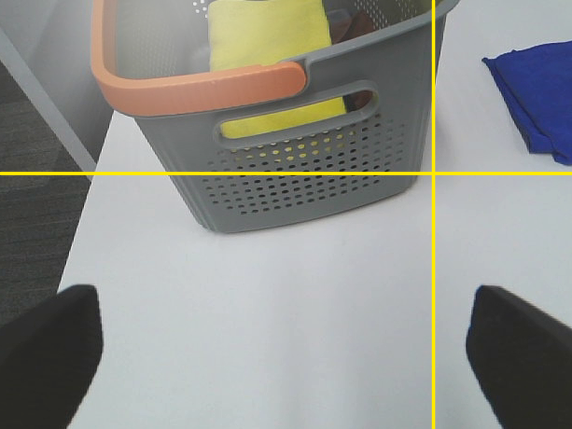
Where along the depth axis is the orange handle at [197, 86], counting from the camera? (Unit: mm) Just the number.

274

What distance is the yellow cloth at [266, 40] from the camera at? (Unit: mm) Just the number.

499

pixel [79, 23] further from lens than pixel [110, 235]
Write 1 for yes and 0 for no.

1

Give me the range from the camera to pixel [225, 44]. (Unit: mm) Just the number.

503

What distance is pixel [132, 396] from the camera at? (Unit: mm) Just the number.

365

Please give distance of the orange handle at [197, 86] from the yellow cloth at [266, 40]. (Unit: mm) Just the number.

253

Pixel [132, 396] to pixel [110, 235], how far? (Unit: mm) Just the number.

165

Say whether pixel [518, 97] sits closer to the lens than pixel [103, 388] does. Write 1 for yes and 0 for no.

0

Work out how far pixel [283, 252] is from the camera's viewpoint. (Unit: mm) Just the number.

415

